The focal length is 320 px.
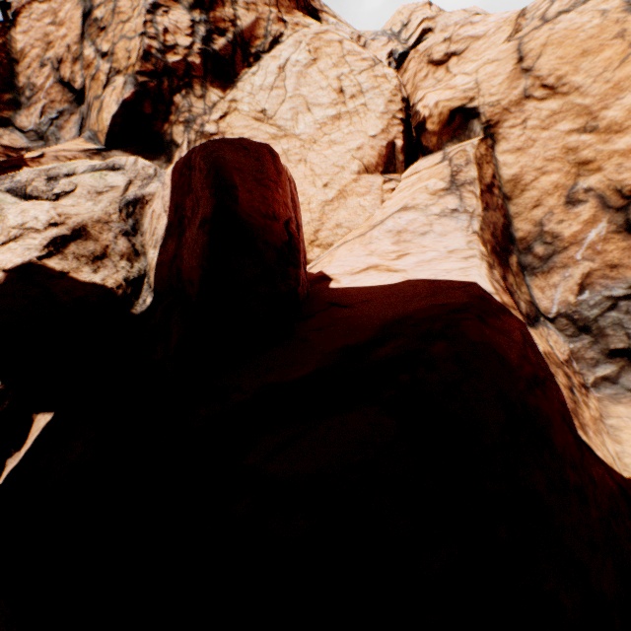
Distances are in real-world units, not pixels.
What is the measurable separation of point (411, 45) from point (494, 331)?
990 inches

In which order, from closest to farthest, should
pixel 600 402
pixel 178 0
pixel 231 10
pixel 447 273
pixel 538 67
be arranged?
pixel 447 273, pixel 600 402, pixel 538 67, pixel 178 0, pixel 231 10

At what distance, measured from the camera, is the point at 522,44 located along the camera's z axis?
1427 centimetres

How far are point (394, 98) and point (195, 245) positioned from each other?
18.0m

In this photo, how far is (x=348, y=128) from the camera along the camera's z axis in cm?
1638

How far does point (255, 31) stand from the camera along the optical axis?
18.4 metres

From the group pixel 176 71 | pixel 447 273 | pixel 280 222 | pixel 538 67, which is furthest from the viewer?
pixel 176 71

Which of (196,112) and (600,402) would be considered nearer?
(600,402)

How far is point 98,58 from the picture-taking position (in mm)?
16297

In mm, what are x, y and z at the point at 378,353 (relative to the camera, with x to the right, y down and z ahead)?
(895, 542, 4508)

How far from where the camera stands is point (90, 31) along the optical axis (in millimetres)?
16719

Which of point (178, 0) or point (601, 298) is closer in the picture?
point (601, 298)

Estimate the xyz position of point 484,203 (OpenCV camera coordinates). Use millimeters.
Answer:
(6364, -4212, 11875)

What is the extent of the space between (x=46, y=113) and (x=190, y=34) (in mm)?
9155

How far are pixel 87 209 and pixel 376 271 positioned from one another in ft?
21.7

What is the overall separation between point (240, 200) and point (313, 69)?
60.8 ft

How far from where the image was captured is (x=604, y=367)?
1112 centimetres

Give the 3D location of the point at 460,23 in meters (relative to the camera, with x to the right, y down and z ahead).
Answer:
(8.42, -16.92, 18.27)

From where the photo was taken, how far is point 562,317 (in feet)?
38.9

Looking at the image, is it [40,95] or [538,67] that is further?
[40,95]

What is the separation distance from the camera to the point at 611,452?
792 centimetres

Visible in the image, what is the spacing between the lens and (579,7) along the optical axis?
13578 millimetres

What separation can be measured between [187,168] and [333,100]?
14987mm
